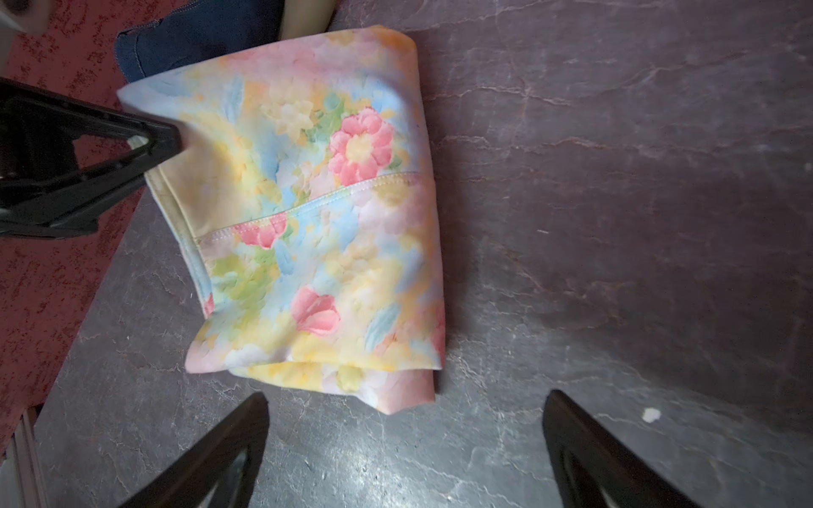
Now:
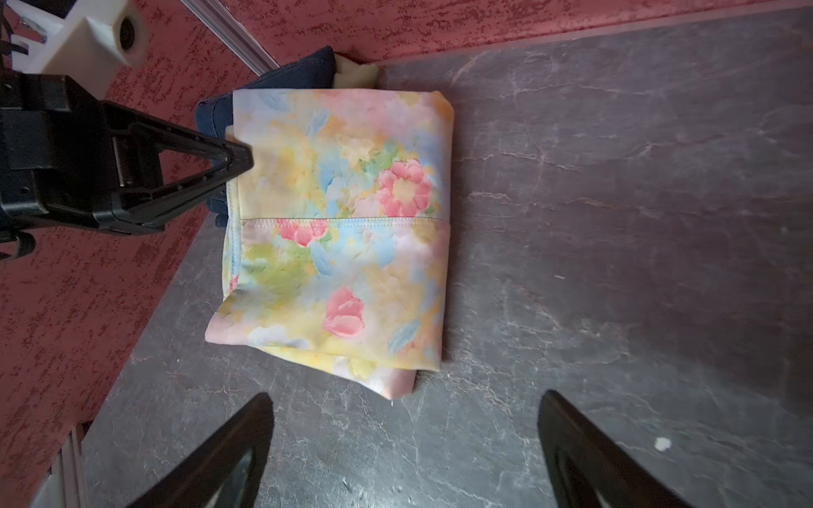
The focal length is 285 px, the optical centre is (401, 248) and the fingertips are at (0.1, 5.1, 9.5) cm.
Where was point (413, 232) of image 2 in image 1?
[377, 196]
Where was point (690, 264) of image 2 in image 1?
[694, 212]
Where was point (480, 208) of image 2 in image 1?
[454, 154]
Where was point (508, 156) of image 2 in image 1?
[488, 91]
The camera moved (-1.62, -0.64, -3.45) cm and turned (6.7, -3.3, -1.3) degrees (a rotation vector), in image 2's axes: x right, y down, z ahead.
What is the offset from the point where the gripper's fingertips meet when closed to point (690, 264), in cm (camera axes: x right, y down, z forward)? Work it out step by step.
In image 1: (694, 212)
Lens distortion: small
With the camera's turn undone = (694, 212) rotated by (-6.7, 3.3, 1.3) degrees = (728, 252)
Disparity in x = 728 − 690 = 38 px
Pixels from centre = 728 − 401 = 327 px
Depth = (focal length × move right − pixels from centre × move ahead) / disparity = (285 × (-1.62) − 327 × (-3.45)) / 38 = (-461.7 − (-1128.15)) / 38 = 666.45 / 38 = 17.5 cm
Right of the camera = (x − centre x) × depth / focal length = (690 − 401) × 17.5 / 285 = 17.7 cm
Down from the camera = (y − centre y) × depth / focal length = (264 − 248) × 17.5 / 285 = 1.0 cm
From the fingertips = (right, down, depth) − fingertips = (17.7, 1.0, 17.5) − (0.1, 5.1, 9.5) = (17.6, -4.1, 8.0) cm
Between the fingers? no
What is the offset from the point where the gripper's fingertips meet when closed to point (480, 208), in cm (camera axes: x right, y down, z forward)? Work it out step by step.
In image 1: (454, 154)
Lens distortion: small, but non-square pixels can throw off triangulation
Estimated depth ≈ 25.7 cm
Right of the camera ≈ 7.2 cm
Down from the camera ≈ -3.4 cm
From the fingertips = (right, down, depth) − fingertips = (7.2, -3.4, 25.7) − (0.1, 5.1, 9.5) = (7.1, -8.5, 16.2) cm
Between the fingers? no
